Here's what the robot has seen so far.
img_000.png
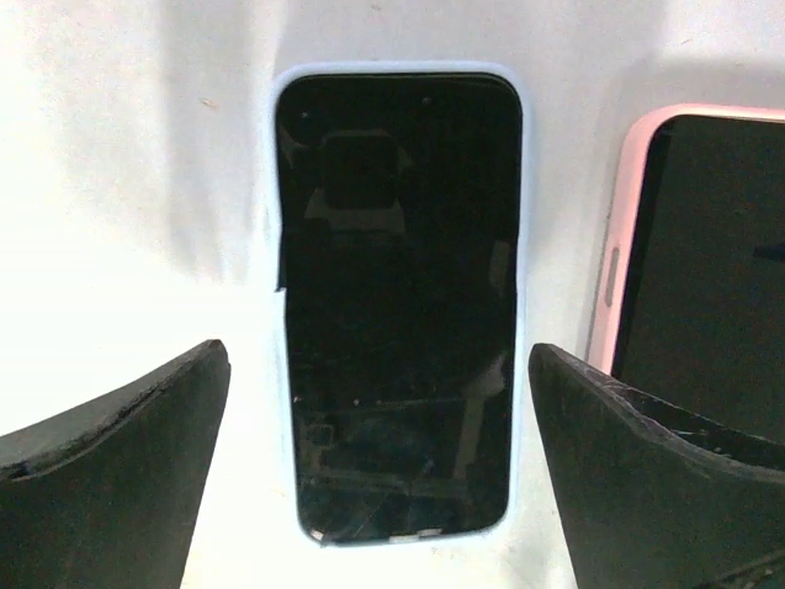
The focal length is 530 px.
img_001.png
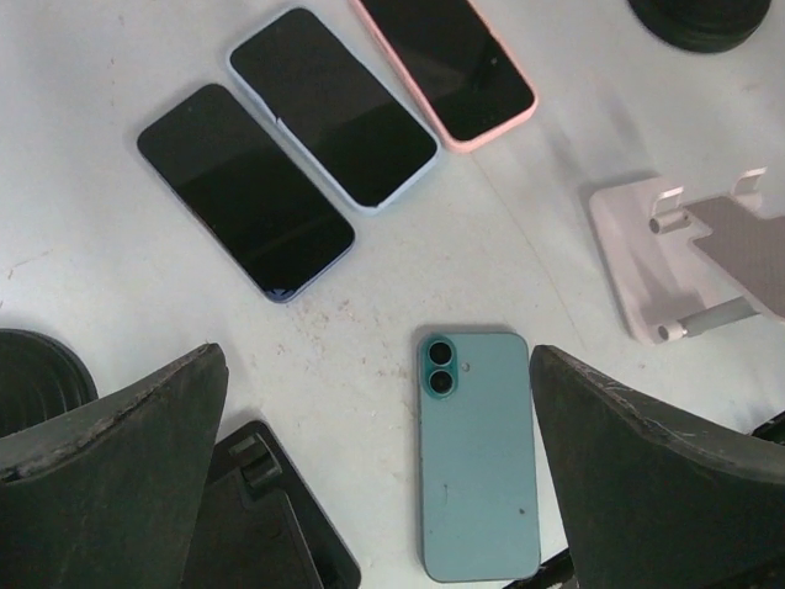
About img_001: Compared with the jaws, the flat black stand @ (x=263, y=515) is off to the left.
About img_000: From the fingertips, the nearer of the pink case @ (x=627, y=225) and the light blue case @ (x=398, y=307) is the light blue case.
